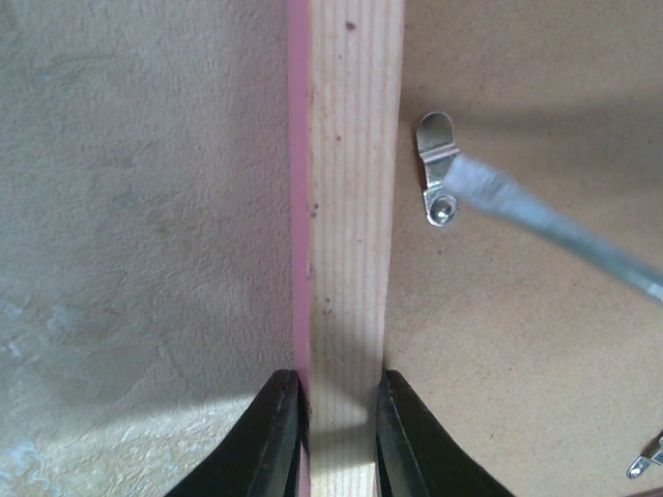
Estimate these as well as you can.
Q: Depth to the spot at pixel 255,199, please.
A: ~83 millimetres
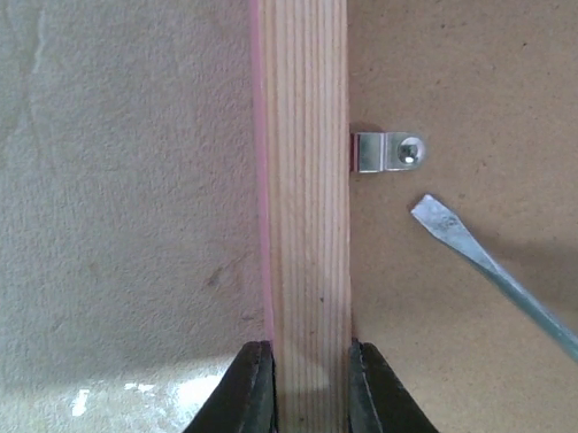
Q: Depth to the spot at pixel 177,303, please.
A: ~101 millimetres
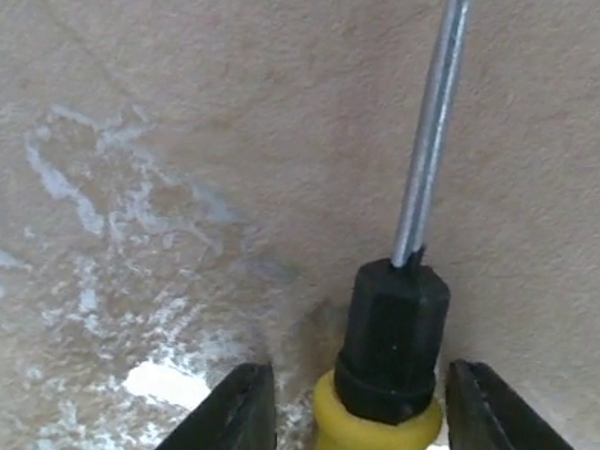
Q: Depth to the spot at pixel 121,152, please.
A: ~91 millimetres
